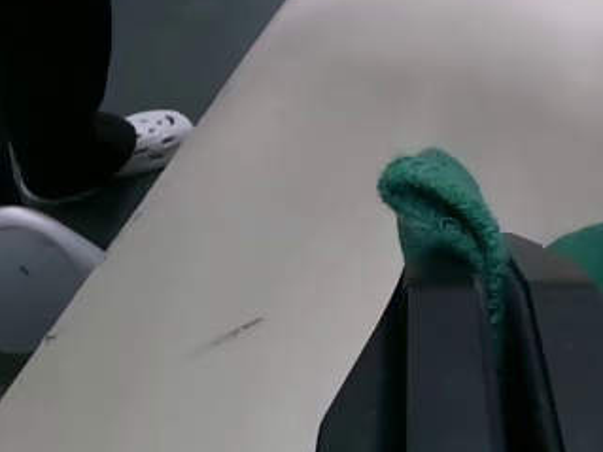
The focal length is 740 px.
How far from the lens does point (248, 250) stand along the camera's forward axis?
0.219 meters

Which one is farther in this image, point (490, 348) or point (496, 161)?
point (496, 161)

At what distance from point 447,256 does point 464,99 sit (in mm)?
190

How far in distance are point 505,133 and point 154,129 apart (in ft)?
2.787

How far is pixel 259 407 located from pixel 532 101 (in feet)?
0.484

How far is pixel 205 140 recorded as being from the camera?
25.0cm

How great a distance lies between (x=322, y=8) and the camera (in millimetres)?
294

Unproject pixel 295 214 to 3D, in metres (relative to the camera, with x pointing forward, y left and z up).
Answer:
(0.227, 0.001, 0.003)

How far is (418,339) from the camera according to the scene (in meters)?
0.068

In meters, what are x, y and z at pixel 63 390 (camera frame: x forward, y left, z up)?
(0.194, 0.057, -0.040)

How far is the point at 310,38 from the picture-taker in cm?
28.1

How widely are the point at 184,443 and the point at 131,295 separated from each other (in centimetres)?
4.7

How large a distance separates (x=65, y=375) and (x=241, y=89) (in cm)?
11.3

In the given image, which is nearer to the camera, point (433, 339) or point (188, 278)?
point (433, 339)

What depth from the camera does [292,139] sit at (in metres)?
0.247

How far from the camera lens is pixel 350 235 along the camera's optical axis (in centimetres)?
22.1

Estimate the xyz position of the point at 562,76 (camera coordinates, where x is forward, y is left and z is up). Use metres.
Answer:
(0.269, -0.099, 0.057)

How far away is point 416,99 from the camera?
0.850 feet

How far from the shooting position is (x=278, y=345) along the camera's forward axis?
0.199 m

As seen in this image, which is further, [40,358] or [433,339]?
[40,358]

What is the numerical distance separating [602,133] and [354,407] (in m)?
0.214
